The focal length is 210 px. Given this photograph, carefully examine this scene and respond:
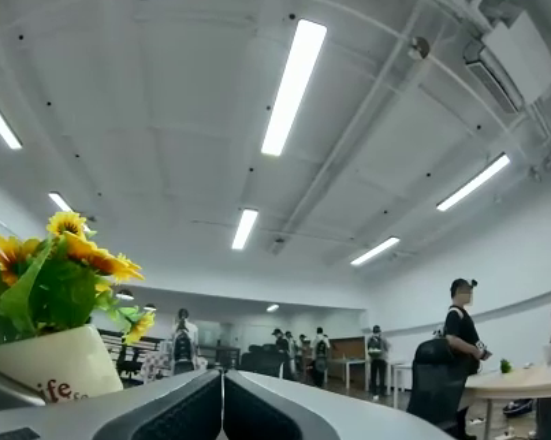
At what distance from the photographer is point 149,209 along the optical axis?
12.894 feet

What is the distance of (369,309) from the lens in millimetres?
5218

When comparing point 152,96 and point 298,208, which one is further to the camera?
point 298,208

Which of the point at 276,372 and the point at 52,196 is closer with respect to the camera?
the point at 52,196

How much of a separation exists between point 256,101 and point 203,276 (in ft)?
11.94

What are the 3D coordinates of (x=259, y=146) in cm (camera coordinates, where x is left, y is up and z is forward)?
(21.2, 105.1, 298.2)

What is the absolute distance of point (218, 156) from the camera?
3.06 metres

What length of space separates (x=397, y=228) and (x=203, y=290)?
4.49m

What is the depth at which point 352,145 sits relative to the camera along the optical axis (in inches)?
112.66

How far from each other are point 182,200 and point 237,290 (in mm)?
2356

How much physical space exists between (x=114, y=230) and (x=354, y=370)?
7.42 meters

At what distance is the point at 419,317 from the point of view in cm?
390.4

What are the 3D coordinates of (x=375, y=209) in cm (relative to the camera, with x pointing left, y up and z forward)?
(-189.8, 23.7, 394.7)

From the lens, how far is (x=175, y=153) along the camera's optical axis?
291.2 centimetres

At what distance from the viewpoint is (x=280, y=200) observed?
155.88 inches

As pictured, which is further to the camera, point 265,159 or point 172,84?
point 265,159

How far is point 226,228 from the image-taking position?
4.64 meters
